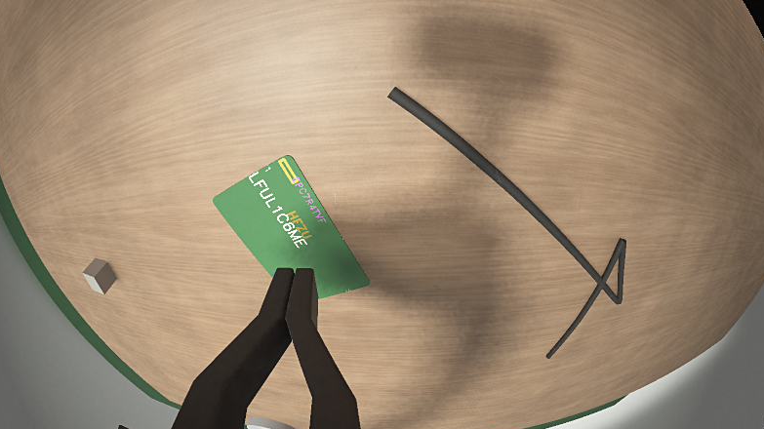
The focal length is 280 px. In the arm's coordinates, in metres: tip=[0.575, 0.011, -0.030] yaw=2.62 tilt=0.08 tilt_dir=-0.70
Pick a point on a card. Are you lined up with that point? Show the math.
Card: at (290, 227)
Going straight down, the gripper lands at: (311, 243)
Error right in the image ≈ -0.010 m
Error up in the image ≈ 0.010 m
Image right, in the arm's axes = (cos(yaw), sin(yaw)) = (cos(2.62), sin(2.62)) = (-0.867, 0.498)
Image up, in the arm's axes = (-sin(yaw), cos(yaw)) = (-0.498, -0.867)
Move = error right · image right + error up · image up = -0.010 · (-0.867, 0.498) + 0.010 · (-0.498, -0.867) = (0.004, -0.014) m
New position = tip + move = (0.575, 0.011) + (0.004, -0.014) = (0.579, -0.003) m
Distance to move = √(0.004² + (-0.014)²) = 0.015 m
Lined up (within 0.02 m)? 0.015 < 0.02, so yes
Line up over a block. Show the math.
Block: at (100, 276)
Going straight down, the gripper lands at: (311, 243)
Error right in the image ≈ -0.205 m
Error up in the image ≈ -0.038 m
Image right, in the arm's axes = (cos(yaw), sin(yaw)) = (cos(2.62), sin(2.62)) = (-0.867, 0.498)
Image up, in the arm's axes = (-sin(yaw), cos(yaw)) = (-0.498, -0.867)
Move = error right · image right + error up · image up = -0.205 · (-0.867, 0.498) + (-0.038) · (-0.498, -0.867) = (0.197, -0.069) m
New position = tip + move = (0.575, 0.011) + (0.197, -0.069) = (0.772, -0.058) m
Distance to move = √(0.197² + (-0.069)²) = 0.209 m
Lined up already (within 0.02 m)? 0.209 ≥ 0.02, so no
